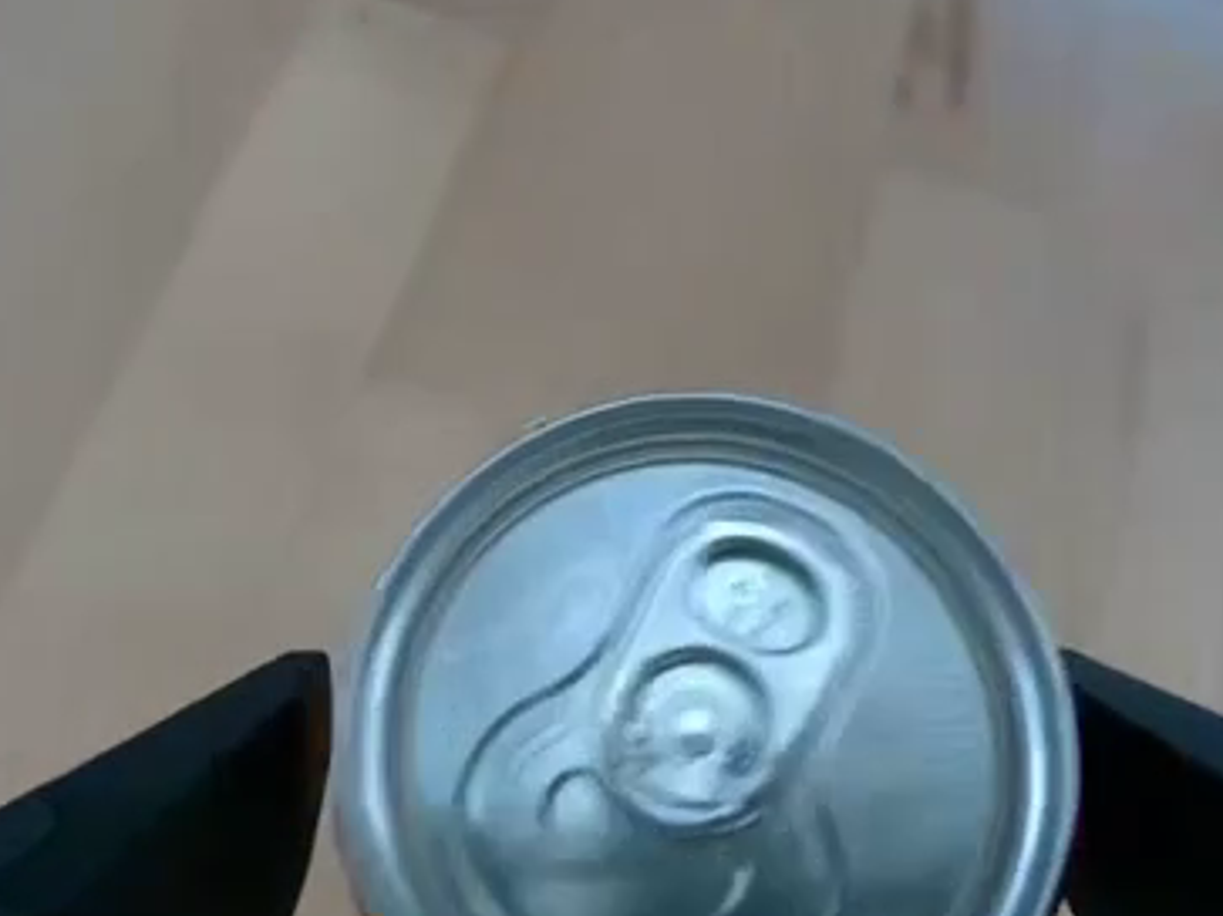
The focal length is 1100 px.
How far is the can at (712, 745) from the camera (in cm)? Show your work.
Physical span ≈ 5.8 cm
Opposite edges: (341, 745), (1073, 745)
Apparent span = 1073 − 341 = 732 px
Distance = focal length × physical span / apparent span = 1100 × 5.8 / 732 = 8.7 cm
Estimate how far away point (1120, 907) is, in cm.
8.6
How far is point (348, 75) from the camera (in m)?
0.247
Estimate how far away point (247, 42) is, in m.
0.247
